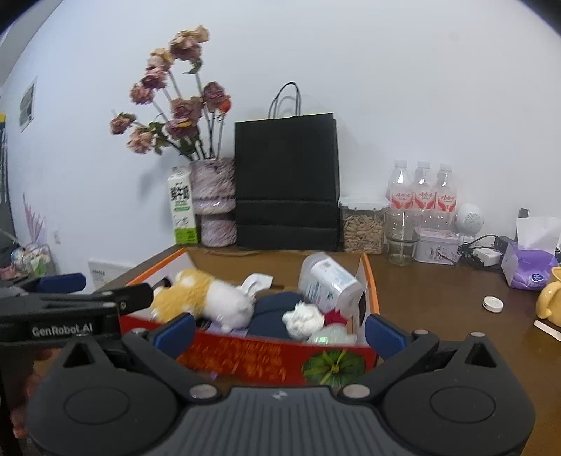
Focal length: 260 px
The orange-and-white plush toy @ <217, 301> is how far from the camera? 32.9 cm.
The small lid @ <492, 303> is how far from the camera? 32.7 cm.
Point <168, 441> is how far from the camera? 3.7 cm.
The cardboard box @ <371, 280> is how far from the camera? 31.5 cm.
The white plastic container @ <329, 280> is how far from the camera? 32.5 cm.
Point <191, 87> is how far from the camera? 67.7 cm.
